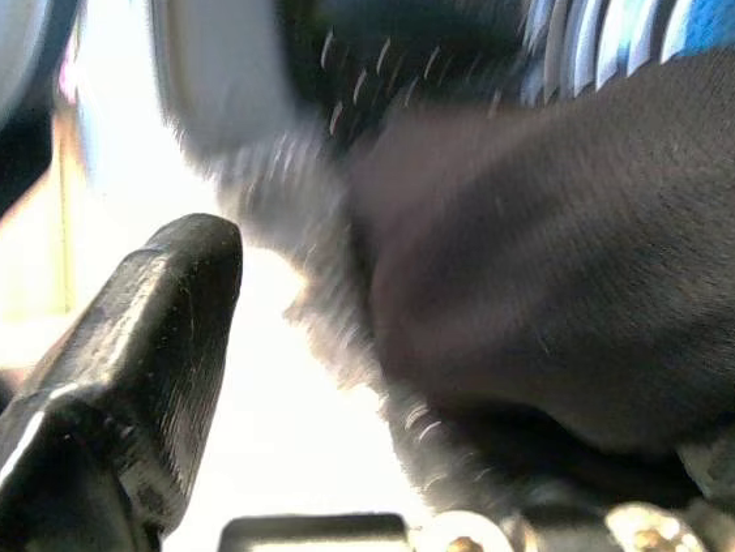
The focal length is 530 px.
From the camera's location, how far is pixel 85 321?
6.3 centimetres

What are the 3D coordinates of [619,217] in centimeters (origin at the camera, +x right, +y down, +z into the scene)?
(3.4, -0.8, 6.9)

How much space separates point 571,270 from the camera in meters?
0.07

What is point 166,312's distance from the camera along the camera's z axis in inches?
2.55

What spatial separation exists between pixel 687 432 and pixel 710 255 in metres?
0.03

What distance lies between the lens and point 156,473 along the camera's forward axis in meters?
0.06

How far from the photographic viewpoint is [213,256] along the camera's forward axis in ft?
0.26

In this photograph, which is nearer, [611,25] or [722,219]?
[722,219]

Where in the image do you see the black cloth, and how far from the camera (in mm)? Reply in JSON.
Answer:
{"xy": [588, 252], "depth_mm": 72}

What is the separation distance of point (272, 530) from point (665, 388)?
5.4 cm

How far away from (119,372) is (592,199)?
0.06 metres

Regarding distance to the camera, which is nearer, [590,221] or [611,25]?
[590,221]

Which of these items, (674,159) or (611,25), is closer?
(674,159)

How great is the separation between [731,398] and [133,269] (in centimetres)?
8.0

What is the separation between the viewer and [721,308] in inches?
2.53

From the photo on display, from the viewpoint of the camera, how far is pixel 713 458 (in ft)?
0.23

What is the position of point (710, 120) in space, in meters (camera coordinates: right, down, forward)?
(0.045, -0.020, 0.067)

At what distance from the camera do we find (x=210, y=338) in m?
0.08
